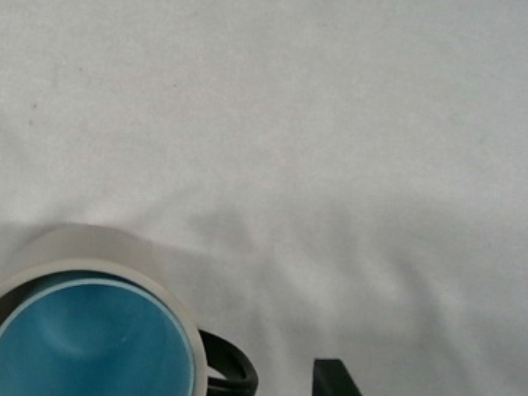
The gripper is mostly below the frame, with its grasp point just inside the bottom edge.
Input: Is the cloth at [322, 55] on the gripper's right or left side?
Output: Right
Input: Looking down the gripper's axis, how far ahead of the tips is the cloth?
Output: 13.8 centimetres
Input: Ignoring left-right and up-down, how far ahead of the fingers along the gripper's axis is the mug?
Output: 8.9 centimetres
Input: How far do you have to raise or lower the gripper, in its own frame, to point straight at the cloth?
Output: Up by 11.1 centimetres
